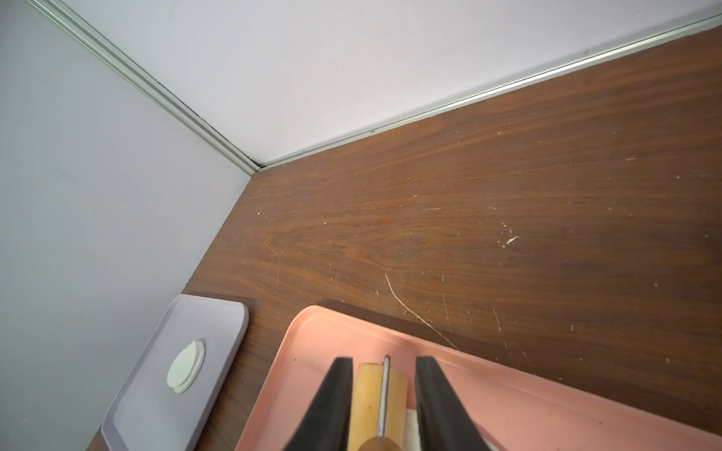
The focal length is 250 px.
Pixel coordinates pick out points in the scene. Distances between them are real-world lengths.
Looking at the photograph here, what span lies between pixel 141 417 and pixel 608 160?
24.98 inches

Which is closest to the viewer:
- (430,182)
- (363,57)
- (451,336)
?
(451,336)

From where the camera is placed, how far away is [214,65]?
0.478 meters

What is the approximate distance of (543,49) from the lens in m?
0.290

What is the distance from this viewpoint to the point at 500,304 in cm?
19.7

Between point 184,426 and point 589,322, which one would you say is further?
point 184,426

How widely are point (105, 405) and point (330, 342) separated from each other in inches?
22.81

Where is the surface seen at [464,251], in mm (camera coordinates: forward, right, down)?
(234, 85, 19)

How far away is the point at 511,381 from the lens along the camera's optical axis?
170 millimetres

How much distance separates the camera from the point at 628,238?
174mm

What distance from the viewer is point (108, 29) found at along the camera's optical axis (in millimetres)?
475

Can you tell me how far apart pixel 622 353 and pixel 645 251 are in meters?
0.065

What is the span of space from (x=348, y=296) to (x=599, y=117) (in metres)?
0.290

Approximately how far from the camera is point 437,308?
22.2 cm

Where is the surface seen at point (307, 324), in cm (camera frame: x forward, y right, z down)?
(28.9, -7.4, 10.0)

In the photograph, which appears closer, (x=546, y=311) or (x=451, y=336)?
(x=546, y=311)

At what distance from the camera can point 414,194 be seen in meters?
0.306
